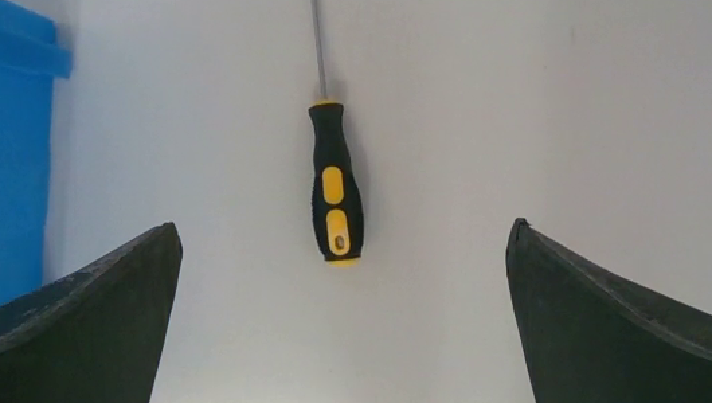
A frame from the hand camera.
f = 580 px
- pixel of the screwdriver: (335, 187)
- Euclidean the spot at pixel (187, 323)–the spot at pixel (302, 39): 16.6 cm
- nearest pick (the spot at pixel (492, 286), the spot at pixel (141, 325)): the spot at pixel (141, 325)
